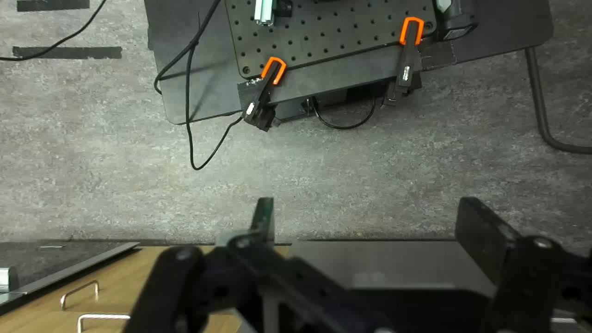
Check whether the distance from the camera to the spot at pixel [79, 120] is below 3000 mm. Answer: Yes.
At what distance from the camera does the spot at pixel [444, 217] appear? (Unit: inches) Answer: 47.9
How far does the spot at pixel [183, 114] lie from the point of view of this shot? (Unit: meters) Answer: 0.566
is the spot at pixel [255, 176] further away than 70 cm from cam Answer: Yes.
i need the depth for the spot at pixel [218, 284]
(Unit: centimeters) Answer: 11.3
